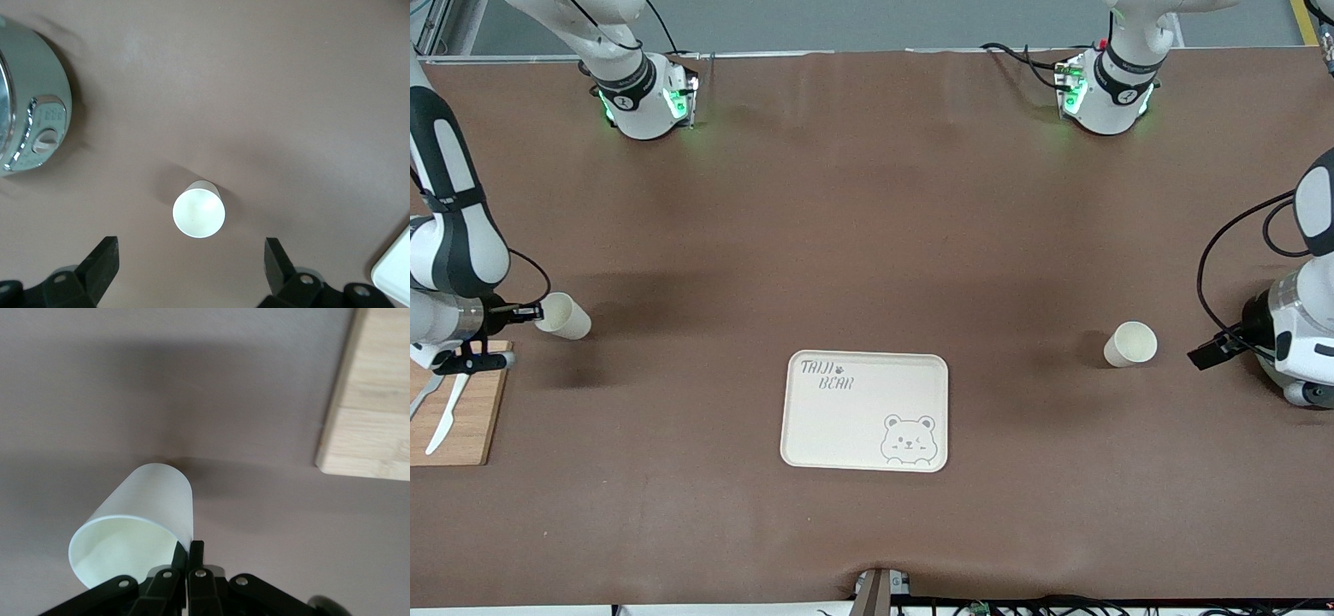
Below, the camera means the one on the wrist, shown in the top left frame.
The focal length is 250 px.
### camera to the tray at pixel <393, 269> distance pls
44.3 centimeters.

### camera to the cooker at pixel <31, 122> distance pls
31.9 centimeters.

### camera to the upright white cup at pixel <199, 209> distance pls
37.2 centimeters.

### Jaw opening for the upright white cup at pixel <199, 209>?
8.0 centimeters.

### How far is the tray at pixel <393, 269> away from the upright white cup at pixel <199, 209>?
37.5 centimeters.

